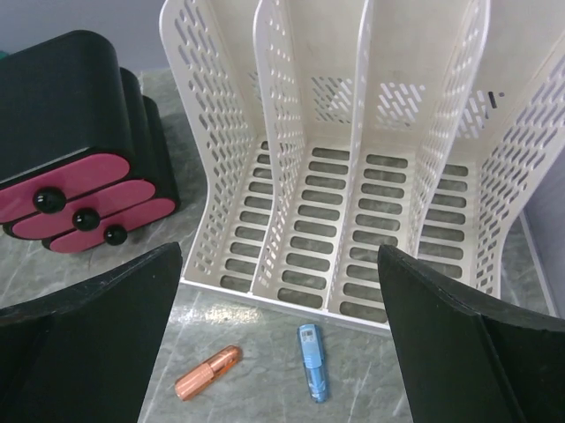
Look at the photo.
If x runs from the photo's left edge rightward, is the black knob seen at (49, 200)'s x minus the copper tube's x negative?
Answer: yes
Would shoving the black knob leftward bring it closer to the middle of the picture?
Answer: no
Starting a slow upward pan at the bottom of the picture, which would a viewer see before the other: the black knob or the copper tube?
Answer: the copper tube
